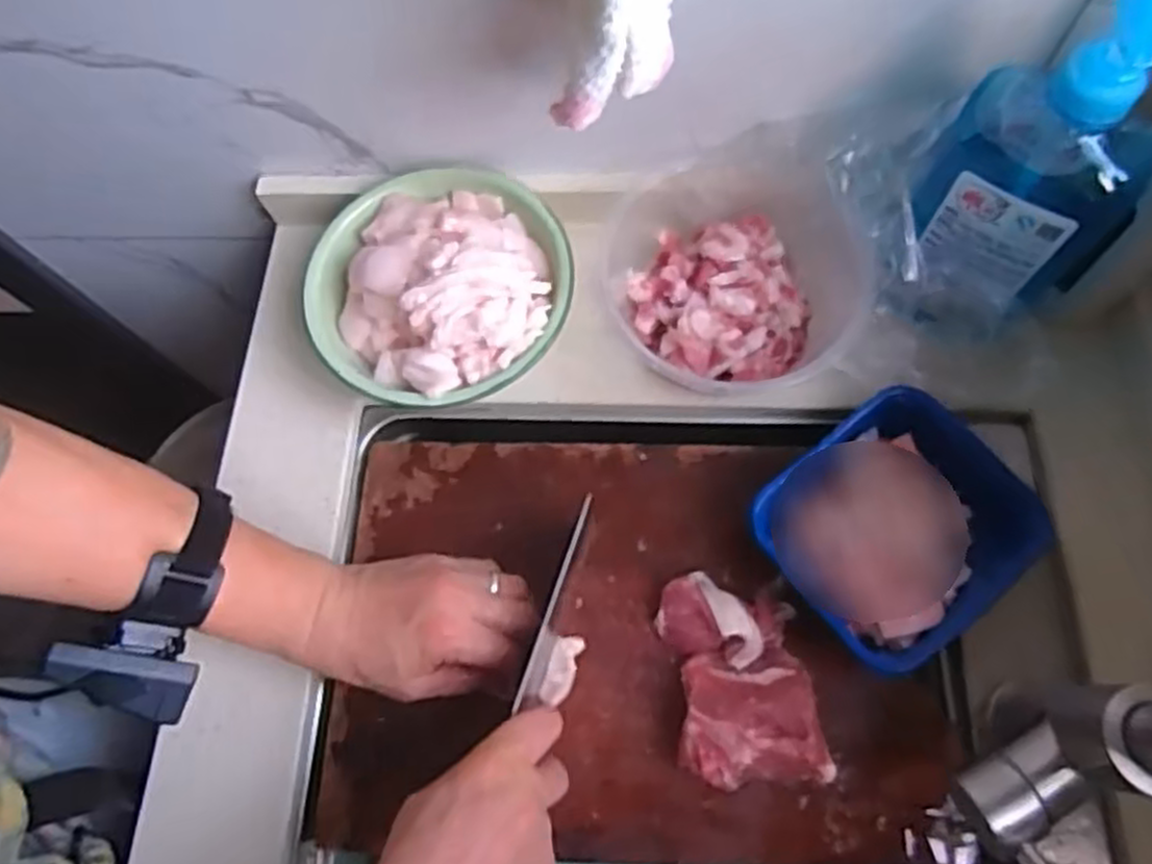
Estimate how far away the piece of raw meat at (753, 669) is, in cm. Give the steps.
Endpoints: (695, 571), (736, 790)
True span ≈ 13.0 cm
Apparent span = √((736 - 695)² + (790 - 571)²) = 223 px
Focal length ≈ 810 px
Depth = focal length · true span / apparent span = 810 · 13.0 / 223 = 47.2 cm
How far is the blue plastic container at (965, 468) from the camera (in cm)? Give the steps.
Endpoints: (811, 607), (989, 446)
True span ≈ 14.7 cm
Apparent span = √((989 - 811)² + (607 - 446)²) = 240 px
Depth = focal length · true span / apparent span = 810 · 14.7 / 240 = 49.6 cm
